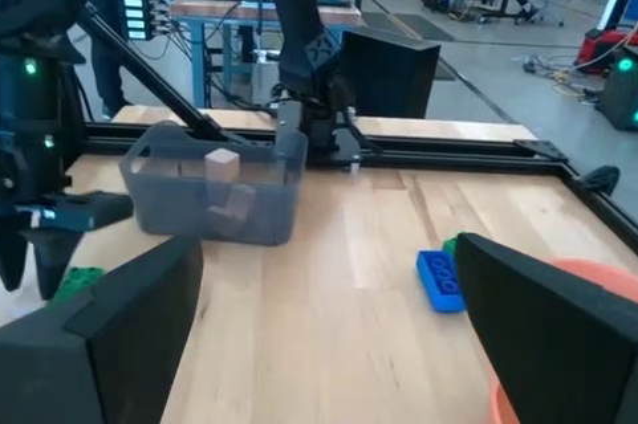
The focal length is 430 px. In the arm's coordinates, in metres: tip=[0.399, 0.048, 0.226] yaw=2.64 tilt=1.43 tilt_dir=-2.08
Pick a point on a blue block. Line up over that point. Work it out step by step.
Blue block: pixel (437, 265)
Spot straight below the gripper: below the image
Offset right in the image ~ 0.145 m
Offset up in the image ~ 0.246 m
Image right, in the arm's axes = (cos(yaw), sin(yaw)) = (cos(2.64), sin(2.64)) = (-0.877, 0.481)
Image up, in the arm's axes = (-sin(yaw), cos(yaw)) = (-0.481, -0.877)
Move = offset right * image right + offset up * image up = 0.145 * (-0.877, 0.481) + 0.246 * (-0.481, -0.877) = (-0.245, -0.146) m
Target = tip + move = (0.399, 0.048) + (-0.245, -0.146) = (0.154, -0.098) m
Length of the move = sqrt((-0.245)**2 + (-0.146)**2) = 0.285 m
Lined up to begin with (within 0.02 m)? 0.285 >= 0.02, so no
